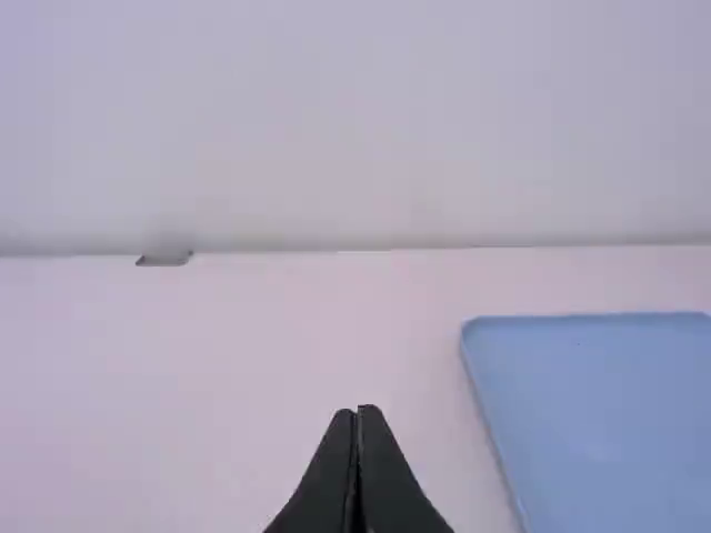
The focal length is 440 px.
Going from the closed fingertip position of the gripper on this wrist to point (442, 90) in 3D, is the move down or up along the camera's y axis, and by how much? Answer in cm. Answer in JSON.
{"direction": "up", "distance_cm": 24.7}

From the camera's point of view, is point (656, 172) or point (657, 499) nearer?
point (657, 499)

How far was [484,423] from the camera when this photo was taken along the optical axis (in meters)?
0.34

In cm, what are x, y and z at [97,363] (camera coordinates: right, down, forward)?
(-23.9, 8.4, 39.7)

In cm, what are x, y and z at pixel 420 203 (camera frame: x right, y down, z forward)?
(8.4, -9.0, 57.8)

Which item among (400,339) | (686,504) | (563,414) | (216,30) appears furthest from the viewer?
(216,30)

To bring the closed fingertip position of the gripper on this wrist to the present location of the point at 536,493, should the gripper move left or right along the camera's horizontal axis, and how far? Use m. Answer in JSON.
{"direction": "right", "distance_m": 0.117}

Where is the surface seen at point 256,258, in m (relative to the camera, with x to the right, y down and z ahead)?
(-0.131, -0.018, 0.568)

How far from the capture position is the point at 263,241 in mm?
602

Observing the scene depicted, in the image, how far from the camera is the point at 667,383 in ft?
1.20

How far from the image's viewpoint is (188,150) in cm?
53.9

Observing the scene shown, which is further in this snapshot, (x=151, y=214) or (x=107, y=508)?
(x=151, y=214)

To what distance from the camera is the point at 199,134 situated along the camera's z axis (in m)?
0.53

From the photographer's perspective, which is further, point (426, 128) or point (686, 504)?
point (426, 128)

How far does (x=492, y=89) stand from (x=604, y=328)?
294 mm

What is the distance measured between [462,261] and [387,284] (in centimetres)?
11.4

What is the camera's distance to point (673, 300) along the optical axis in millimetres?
476

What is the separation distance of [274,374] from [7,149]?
45.9 cm

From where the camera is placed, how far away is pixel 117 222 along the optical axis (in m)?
0.58

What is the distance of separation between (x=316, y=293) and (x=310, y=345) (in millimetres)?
91

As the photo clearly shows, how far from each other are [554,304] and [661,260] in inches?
7.82

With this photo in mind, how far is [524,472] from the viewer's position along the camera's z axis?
298 millimetres

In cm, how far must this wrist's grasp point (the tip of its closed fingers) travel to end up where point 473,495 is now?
23.7

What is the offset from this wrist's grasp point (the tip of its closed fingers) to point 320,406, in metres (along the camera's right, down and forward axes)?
(-0.030, 0.075, 0.258)

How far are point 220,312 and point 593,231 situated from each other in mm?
504

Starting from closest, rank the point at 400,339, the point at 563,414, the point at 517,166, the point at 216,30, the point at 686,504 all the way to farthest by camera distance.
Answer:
the point at 686,504
the point at 563,414
the point at 400,339
the point at 216,30
the point at 517,166

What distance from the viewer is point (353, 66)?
0.49 meters
